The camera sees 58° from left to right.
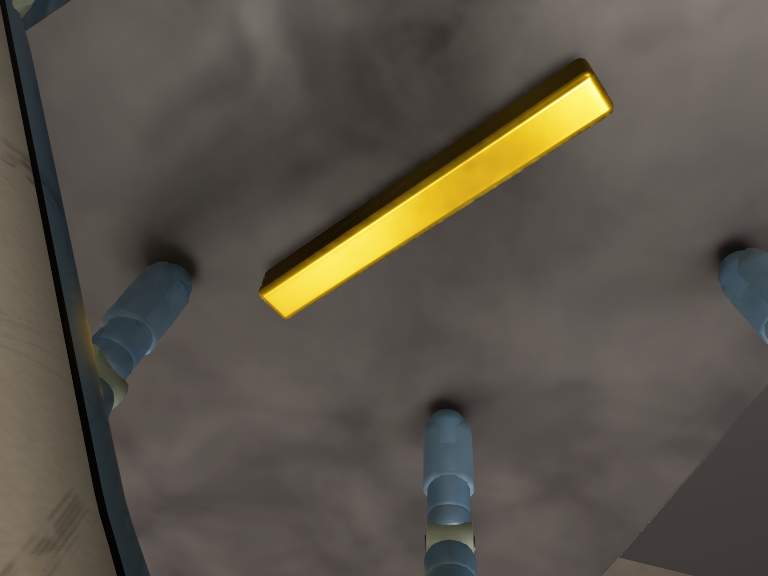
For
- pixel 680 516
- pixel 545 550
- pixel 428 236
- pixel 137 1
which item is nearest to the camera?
pixel 137 1

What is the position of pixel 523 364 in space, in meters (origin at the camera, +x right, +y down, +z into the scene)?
(0.042, 0.023, 0.210)

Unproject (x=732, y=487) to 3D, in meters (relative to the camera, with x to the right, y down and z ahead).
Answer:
(0.340, 0.195, 0.679)

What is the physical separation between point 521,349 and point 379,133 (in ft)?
0.26

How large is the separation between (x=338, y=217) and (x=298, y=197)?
12 mm

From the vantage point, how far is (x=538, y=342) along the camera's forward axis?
0.20 metres

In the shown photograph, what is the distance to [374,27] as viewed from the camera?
0.510 ft

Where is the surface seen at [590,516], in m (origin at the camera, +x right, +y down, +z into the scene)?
(0.074, 0.082, 0.249)

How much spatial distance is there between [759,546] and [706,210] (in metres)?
0.70

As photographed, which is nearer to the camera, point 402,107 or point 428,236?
point 402,107

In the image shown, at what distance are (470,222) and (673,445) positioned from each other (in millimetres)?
108

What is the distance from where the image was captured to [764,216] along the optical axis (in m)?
0.18

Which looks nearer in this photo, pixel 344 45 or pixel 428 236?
pixel 344 45

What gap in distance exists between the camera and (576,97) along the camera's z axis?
150 millimetres

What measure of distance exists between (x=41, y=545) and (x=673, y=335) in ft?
0.62

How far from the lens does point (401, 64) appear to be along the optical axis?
0.16 m

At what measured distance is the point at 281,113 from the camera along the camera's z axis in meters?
0.17

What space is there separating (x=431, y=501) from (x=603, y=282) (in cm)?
7.8

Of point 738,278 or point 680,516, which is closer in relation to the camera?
point 738,278

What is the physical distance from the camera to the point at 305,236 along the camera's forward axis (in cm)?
18.8

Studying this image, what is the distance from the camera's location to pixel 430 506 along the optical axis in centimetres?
19.6

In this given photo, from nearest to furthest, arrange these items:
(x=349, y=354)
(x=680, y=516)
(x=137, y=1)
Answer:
1. (x=137, y=1)
2. (x=349, y=354)
3. (x=680, y=516)

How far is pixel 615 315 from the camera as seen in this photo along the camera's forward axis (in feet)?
0.65
